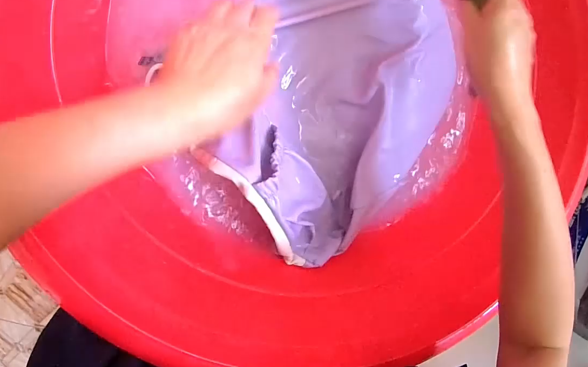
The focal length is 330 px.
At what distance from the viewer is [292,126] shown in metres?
0.381

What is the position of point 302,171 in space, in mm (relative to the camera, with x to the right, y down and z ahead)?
(9, -14, 377)

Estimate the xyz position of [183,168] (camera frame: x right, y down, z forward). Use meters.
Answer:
(-0.125, -0.018, 0.361)

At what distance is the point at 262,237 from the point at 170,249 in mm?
133

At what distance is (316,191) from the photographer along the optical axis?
1.285ft

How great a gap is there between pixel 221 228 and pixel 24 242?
9.46 inches

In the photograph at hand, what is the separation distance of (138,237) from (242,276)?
12.3cm

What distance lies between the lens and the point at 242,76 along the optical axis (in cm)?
21.8

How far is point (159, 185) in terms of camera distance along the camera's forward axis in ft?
1.168

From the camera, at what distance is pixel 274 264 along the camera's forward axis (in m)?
0.392

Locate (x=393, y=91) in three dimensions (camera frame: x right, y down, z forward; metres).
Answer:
(0.125, -0.110, 0.381)

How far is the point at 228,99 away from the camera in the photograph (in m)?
0.214

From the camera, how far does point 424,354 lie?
322 millimetres

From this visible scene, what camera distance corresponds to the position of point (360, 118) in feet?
1.313

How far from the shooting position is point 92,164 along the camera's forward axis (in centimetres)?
17.1
